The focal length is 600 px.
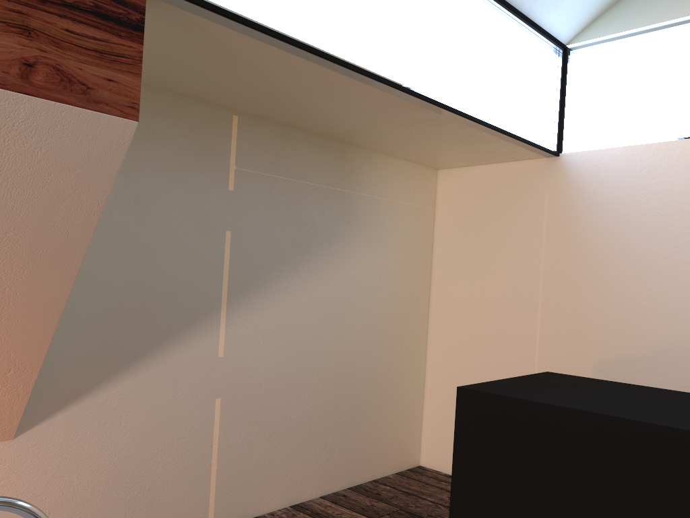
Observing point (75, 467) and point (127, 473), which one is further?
point (127, 473)

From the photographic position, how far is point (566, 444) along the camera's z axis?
207cm

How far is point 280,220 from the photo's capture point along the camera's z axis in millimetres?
2920

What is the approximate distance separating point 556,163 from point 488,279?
0.75 metres

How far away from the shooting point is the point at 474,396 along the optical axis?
2.32 metres

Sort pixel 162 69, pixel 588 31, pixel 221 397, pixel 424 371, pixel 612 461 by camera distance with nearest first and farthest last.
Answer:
pixel 612 461
pixel 162 69
pixel 221 397
pixel 588 31
pixel 424 371

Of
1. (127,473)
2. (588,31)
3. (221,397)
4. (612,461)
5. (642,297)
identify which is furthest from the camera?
(588,31)

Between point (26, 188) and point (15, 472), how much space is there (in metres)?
1.17

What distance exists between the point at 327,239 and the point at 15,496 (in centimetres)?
179

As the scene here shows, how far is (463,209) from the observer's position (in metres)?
3.69

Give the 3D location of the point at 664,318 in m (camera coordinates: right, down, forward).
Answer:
(1.54, 0.17, 2.88)

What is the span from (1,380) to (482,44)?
2.42 metres

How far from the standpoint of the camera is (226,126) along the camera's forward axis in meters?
2.69

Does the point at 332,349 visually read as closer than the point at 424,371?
Yes

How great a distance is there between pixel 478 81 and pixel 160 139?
1.46m

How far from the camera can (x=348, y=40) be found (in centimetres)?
216

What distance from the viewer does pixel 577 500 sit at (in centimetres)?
205

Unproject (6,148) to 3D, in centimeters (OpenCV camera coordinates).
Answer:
(-80, -32, 140)

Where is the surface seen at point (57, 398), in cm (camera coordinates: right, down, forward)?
(-106, 43, 220)

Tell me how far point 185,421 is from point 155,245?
780 millimetres

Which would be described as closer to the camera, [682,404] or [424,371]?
[682,404]

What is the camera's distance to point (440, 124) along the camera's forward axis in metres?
2.77

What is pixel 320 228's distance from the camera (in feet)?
10.2
